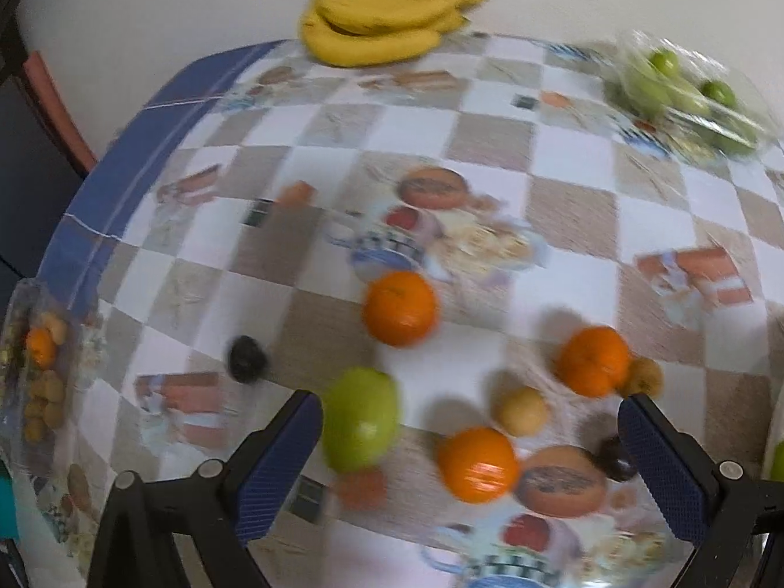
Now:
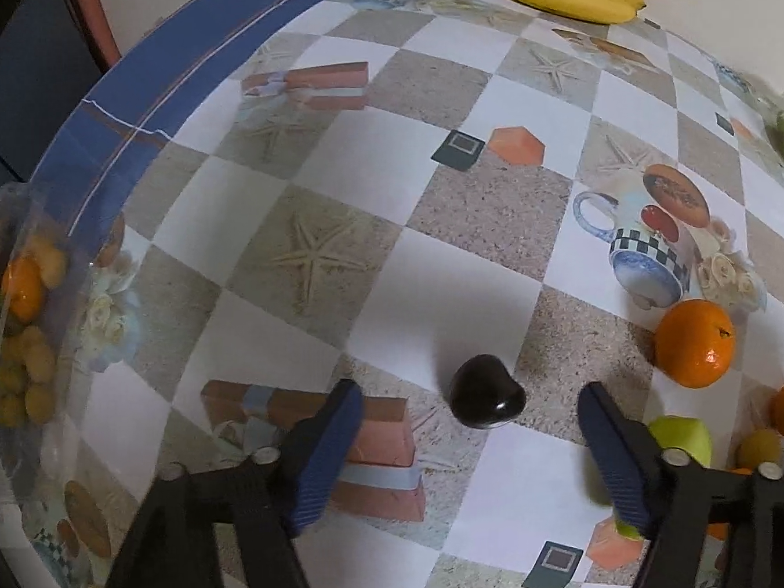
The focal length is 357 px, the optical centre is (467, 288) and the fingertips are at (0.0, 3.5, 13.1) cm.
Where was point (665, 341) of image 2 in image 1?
[368, 313]
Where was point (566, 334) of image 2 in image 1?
[307, 320]
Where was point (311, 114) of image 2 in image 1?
[187, 210]
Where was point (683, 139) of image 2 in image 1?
[455, 135]
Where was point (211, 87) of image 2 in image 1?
[139, 200]
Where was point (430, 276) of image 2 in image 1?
[233, 297]
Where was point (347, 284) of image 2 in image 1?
[195, 310]
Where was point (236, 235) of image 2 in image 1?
[151, 293]
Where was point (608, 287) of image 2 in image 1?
[343, 281]
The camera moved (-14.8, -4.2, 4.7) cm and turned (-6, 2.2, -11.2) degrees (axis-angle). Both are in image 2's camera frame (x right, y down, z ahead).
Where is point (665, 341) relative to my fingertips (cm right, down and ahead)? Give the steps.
Match in image 1: (368, 313)
Lens distortion: too large to triangulate
Depth ~ 13.6 cm
Right of the camera ~ 8.6 cm
Down from the camera ~ 2.3 cm
Offset = (right, down, depth) - fingertips = (8.6, 2.3, 13.6) - (0.0, 3.5, 13.1) = (8.6, -1.2, 0.5) cm
If I closed now, would that point be between the fingertips? no
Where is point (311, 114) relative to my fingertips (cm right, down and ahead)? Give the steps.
Match in image 1: (187, 210)
Lens distortion: too large to triangulate
Depth ~ 17.3 cm
Right of the camera ~ -9.0 cm
Down from the camera ~ -10.0 cm
Offset = (right, down, depth) - fingertips = (-9.0, -10.0, 17.3) - (0.0, 3.5, 13.1) = (-9.0, -13.5, 4.2) cm
If I closed now, would that point be between the fingertips? no
